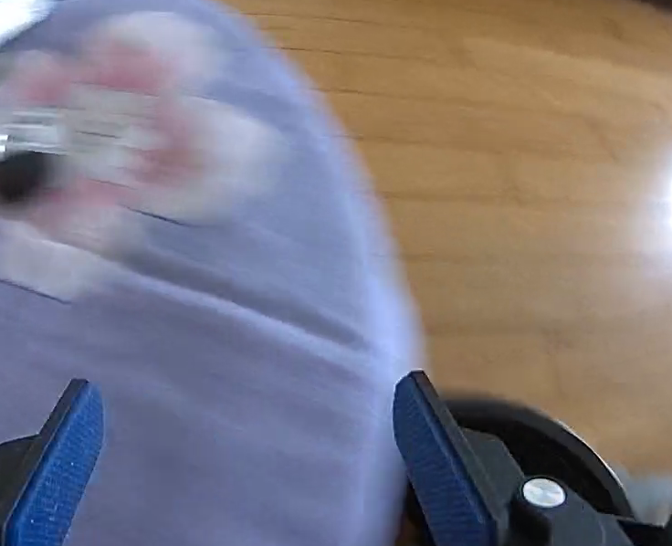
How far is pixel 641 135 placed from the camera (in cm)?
118.2

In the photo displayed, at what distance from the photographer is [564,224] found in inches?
38.66

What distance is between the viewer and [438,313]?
0.840 metres

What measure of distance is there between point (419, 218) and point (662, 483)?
0.568m

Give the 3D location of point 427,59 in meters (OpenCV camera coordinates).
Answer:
(0.209, -0.453, 1.142)

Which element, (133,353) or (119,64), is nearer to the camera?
(133,353)

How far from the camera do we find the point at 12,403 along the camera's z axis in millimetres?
166

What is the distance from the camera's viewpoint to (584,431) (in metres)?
0.790

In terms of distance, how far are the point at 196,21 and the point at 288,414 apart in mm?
205

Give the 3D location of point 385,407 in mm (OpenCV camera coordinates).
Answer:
(18, 46, 190)

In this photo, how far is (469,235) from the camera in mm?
926

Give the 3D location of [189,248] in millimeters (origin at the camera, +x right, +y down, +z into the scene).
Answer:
(-54, -9, 204)

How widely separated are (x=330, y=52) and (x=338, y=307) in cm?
100.8

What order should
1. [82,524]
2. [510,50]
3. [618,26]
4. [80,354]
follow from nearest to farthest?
1. [82,524]
2. [80,354]
3. [510,50]
4. [618,26]

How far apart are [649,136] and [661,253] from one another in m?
0.356

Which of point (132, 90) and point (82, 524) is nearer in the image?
point (82, 524)

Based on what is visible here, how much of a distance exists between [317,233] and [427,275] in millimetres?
673

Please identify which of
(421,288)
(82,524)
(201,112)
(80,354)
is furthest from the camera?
(421,288)

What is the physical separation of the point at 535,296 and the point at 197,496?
821 mm

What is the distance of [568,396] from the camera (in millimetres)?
814

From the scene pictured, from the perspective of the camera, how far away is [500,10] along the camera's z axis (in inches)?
51.90

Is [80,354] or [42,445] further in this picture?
[80,354]

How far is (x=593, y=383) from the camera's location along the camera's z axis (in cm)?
83.3
